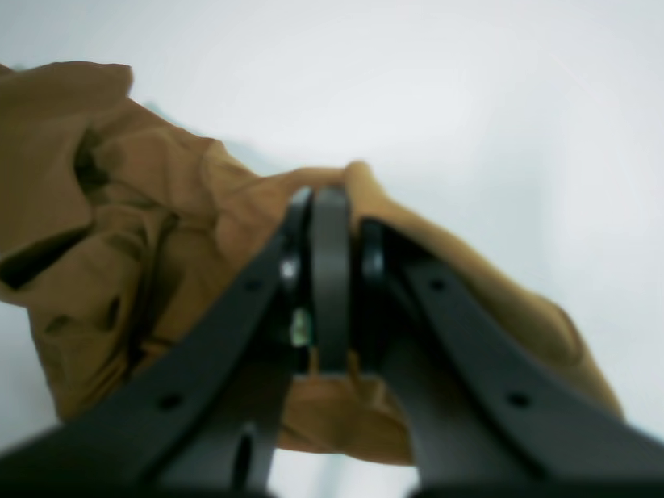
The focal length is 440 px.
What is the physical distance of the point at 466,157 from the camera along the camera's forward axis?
0.313m

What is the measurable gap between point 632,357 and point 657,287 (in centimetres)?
4.6

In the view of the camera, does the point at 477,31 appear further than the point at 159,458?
Yes

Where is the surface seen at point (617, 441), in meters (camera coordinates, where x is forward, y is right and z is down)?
(0.052, 0.034, 0.023)

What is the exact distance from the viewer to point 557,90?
315 mm

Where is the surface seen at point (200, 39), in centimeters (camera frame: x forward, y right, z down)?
(42.6, -12.6, -20.2)

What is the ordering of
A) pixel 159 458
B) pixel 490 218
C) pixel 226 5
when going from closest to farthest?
pixel 159 458, pixel 490 218, pixel 226 5

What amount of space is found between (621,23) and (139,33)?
0.440 metres

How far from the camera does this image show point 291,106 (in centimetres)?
36.6

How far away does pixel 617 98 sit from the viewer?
302 millimetres

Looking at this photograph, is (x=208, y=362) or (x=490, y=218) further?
(x=490, y=218)

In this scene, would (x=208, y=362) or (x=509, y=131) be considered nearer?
(x=208, y=362)

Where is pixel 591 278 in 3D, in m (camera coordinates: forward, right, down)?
(0.268, 0.160, 0.018)

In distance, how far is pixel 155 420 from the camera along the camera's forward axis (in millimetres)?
57

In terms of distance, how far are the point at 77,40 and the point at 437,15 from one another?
0.381 meters

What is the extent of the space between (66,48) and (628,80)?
536mm

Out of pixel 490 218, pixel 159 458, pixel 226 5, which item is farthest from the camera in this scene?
pixel 226 5

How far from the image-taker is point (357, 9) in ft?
1.285

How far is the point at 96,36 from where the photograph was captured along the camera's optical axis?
1.553 ft

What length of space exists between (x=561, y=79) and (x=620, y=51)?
0.155ft

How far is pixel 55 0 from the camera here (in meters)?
0.525

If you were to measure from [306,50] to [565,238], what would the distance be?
10.37 inches

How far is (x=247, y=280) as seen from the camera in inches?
3.45
